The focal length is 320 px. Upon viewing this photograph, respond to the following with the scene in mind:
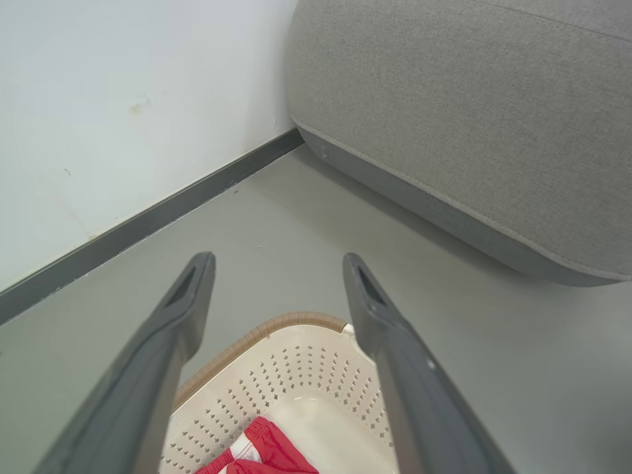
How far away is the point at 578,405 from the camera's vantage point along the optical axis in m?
0.389

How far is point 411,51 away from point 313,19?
0.155m

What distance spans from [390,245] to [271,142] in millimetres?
311

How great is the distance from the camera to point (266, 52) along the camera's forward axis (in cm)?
52.2

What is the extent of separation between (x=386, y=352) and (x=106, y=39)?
0.450 m

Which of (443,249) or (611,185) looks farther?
(443,249)

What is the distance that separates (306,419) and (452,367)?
0.644 ft

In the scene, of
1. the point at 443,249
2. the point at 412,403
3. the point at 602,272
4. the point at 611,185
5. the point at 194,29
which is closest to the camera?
the point at 412,403

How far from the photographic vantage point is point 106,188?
0.428 metres

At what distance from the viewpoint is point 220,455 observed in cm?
29.1

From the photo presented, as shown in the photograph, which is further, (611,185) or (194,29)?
(194,29)

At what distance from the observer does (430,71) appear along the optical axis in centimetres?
37.2

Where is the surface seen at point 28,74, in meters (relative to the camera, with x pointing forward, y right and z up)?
(0.300, -0.307, 0.177)

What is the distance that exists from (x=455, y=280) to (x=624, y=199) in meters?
0.223

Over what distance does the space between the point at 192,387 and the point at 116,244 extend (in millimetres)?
353

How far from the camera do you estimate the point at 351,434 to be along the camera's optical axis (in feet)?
1.136

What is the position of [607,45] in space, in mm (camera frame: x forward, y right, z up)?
(286, 247, 163)

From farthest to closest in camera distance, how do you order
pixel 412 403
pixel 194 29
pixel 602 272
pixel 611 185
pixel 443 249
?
pixel 443 249, pixel 194 29, pixel 602 272, pixel 611 185, pixel 412 403

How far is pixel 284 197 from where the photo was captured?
1.941 feet

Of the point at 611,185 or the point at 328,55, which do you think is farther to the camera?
the point at 328,55

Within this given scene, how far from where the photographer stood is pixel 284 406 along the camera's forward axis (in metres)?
0.352

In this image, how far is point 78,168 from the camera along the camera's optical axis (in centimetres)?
38.5

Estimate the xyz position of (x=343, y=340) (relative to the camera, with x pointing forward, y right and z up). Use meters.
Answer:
(0.285, 0.025, -0.093)
